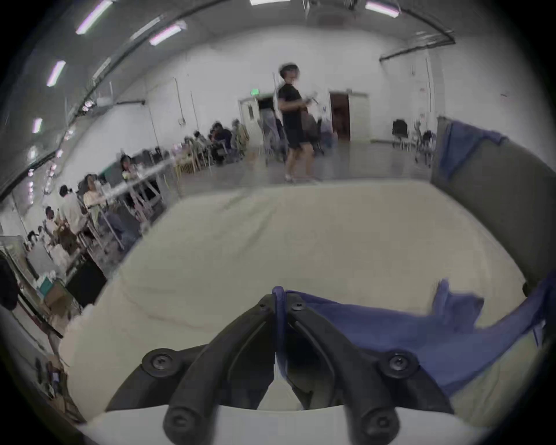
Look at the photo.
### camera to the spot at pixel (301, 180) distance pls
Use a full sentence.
Relative to the camera, the spot at pixel (301, 180) sits at a depth of 8.5 ft.

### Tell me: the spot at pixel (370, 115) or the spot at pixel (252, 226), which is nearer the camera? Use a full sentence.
Of the spot at pixel (370, 115) and the spot at pixel (252, 226), the shallower in depth is the spot at pixel (252, 226).

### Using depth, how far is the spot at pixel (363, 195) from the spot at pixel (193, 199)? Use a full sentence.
A string stretched from the spot at pixel (363, 195) to the spot at pixel (193, 199) would measure 3.7 ft.

